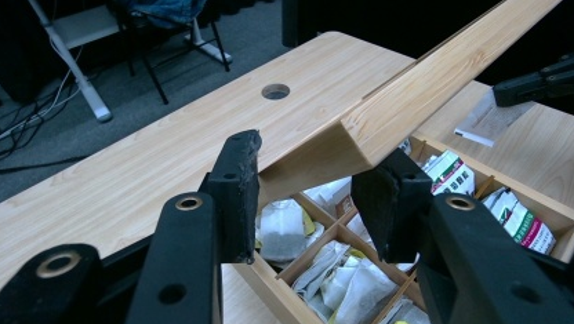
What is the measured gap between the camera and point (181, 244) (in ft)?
0.198

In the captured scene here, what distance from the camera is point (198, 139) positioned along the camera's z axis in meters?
0.446

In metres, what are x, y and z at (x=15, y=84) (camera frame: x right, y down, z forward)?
(-1.507, -0.430, 1.648)

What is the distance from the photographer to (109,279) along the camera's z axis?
6.5 centimetres

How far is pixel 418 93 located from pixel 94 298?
0.295 feet

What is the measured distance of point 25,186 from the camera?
1.297 m

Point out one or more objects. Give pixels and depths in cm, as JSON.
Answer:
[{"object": "lid", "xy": [433, 86], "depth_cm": 8.4}]

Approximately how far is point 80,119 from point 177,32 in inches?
38.95

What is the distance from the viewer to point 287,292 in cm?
21.7

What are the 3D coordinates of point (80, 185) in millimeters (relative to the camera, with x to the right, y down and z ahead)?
(-277, 32, 398)

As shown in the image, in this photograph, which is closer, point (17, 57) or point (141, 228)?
point (141, 228)

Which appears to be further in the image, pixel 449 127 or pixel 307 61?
pixel 307 61

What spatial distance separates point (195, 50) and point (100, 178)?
72.83 inches

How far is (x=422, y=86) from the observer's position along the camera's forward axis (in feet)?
0.272

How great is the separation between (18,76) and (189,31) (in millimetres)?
1079

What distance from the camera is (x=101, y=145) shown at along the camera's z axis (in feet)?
4.753

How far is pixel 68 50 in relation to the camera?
1580 millimetres

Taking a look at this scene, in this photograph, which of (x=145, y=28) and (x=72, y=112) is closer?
(x=72, y=112)
